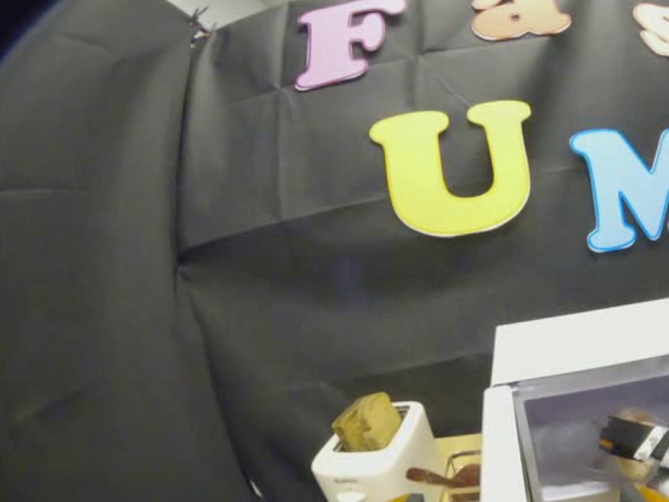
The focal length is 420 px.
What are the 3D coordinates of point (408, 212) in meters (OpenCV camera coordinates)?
(0.152, -0.092, 0.846)

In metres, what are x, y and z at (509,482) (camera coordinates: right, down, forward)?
(0.107, 0.182, 0.219)

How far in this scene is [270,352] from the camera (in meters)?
0.884

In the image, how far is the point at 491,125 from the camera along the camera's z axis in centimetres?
83.3

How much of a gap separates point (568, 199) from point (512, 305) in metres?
0.295

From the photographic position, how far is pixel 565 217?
76.6 cm

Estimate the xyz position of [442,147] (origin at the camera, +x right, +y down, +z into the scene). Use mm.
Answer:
(222, -267, 865)

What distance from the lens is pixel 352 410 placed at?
1.876 feet

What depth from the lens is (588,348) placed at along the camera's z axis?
418 millimetres

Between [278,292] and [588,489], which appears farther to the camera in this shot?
[278,292]

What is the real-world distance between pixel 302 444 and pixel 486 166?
0.830m

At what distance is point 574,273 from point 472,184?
12.45 inches

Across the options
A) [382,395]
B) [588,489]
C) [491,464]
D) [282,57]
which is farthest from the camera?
[282,57]

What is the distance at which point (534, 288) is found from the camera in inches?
30.23

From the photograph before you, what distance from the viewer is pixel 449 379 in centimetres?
78.5

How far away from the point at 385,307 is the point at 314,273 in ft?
0.575

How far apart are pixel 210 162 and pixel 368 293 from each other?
21.92 inches

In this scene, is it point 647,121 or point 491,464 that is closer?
point 491,464

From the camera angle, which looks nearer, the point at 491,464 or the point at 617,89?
the point at 491,464

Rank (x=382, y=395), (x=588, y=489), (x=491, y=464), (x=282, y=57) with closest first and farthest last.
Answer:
(x=491, y=464) < (x=588, y=489) < (x=382, y=395) < (x=282, y=57)

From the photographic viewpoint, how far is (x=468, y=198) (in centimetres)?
82.8

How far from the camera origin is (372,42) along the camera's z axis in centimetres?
97.6

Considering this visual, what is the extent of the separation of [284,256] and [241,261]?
4.22 inches
